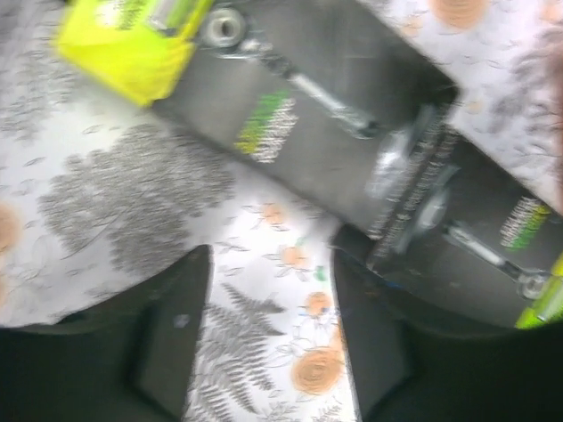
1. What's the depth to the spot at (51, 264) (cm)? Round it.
The spot at (51, 264) lies at roughly 21 cm from the camera.
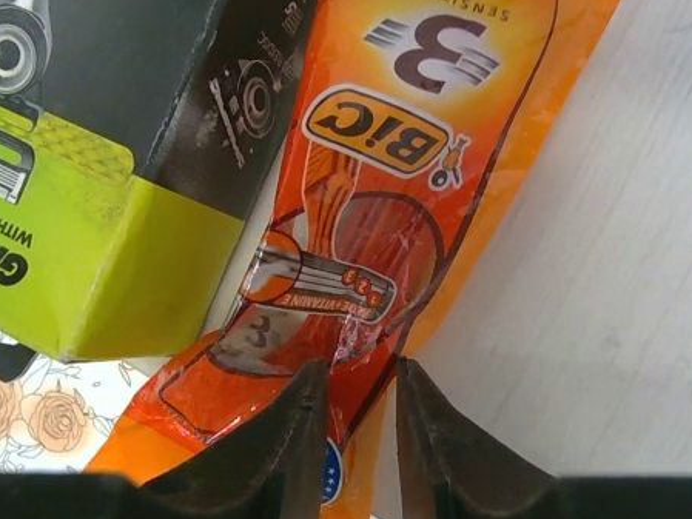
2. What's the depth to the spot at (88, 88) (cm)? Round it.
The spot at (88, 88) lies at roughly 14 cm from the camera.
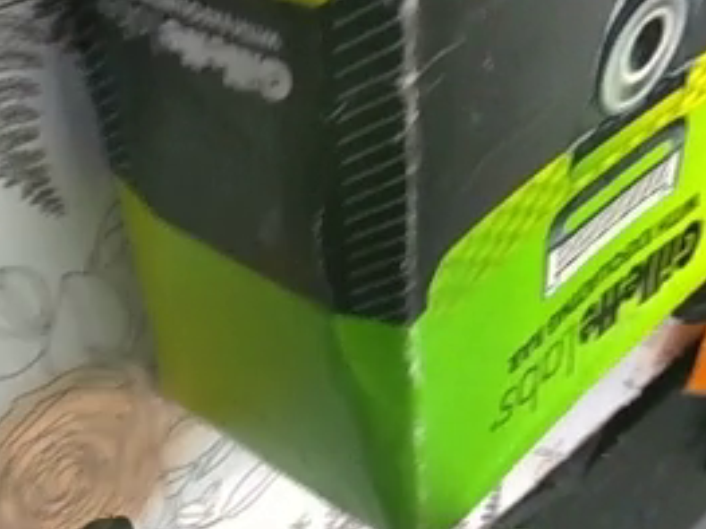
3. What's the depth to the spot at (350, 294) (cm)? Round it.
The spot at (350, 294) lies at roughly 12 cm from the camera.
